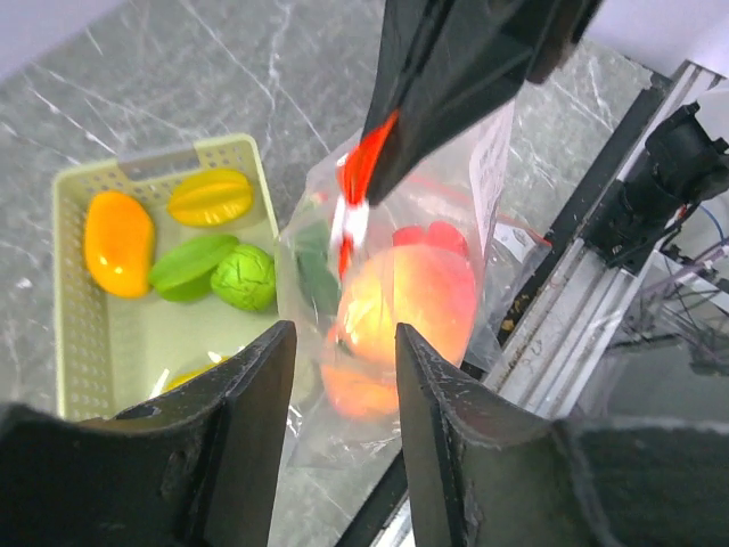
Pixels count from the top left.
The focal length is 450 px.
Query: Which is closer: the surface at (226, 40), the surface at (46, 193)?
Result: The surface at (46, 193).
Query: Verify: the surface at (25, 217) has smaller depth from the camera than the surface at (311, 522). True or false?
Result: False.
Query: The surface at (175, 448): less than 83 millimeters from camera? True or false?
Result: True.
Query: Find the distance between the surface at (83, 230) and the camera.
Result: 470 millimeters.
